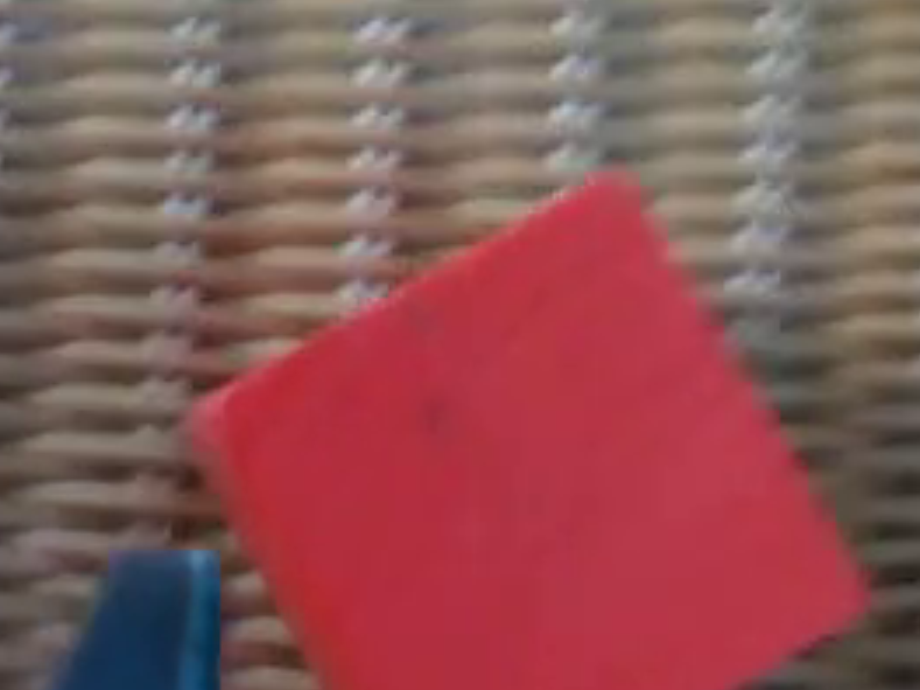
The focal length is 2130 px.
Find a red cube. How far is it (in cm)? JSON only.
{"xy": [519, 502], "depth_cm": 20.5}
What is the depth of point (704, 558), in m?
0.20
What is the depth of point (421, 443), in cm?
20.7
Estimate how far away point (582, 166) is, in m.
0.27
